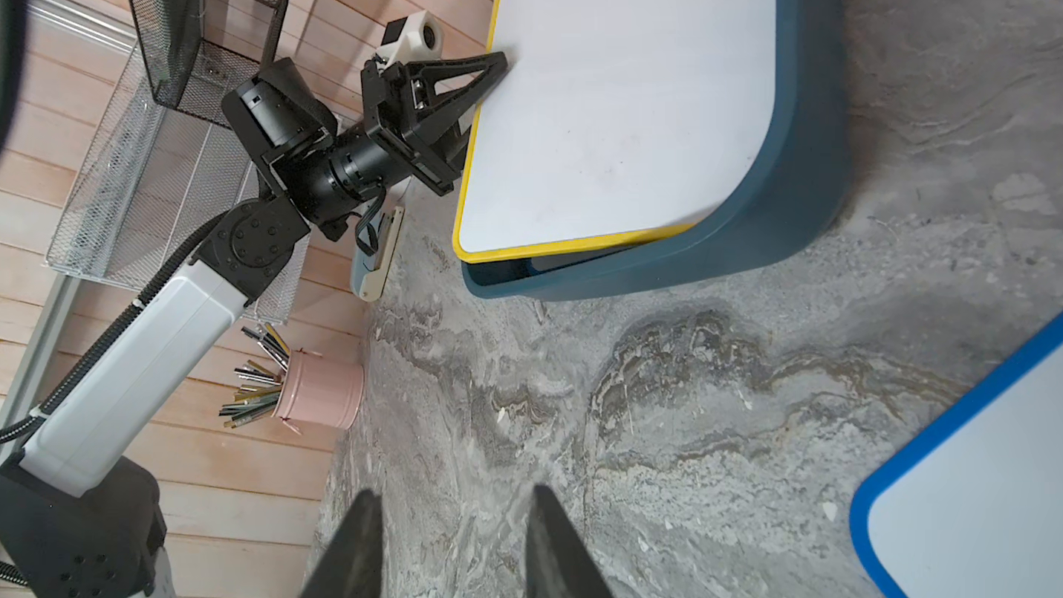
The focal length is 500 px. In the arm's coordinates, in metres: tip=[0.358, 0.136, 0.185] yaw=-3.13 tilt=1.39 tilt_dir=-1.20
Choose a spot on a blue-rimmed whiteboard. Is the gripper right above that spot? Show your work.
Blue-rimmed whiteboard: at (1028, 521)
Where the gripper would land: (947, 592)
Error right in the picture ≈ 0.029 m
Error up in the picture ≈ 0.014 m
Picture right, in the arm's axes = (cos(yaw), sin(yaw)) = (cos(-3.13), sin(-3.13)) = (-1.000, -0.012)
Picture up, in the arm's axes = (-sin(yaw), cos(yaw)) = (0.012, -1.000)
Move = error right × picture right + error up × picture up = 0.029 × (-1.000, -0.012) + 0.014 × (0.012, -1.000) = (-0.029, -0.014) m
Target = tip + move = (0.358, 0.136) + (-0.029, -0.014) = (0.329, 0.122) m
Length of the move = √((-0.029)² + (-0.014)²) = 0.032 m
Lined up (within 0.02 m)? 0.032 ≥ 0.02, so no
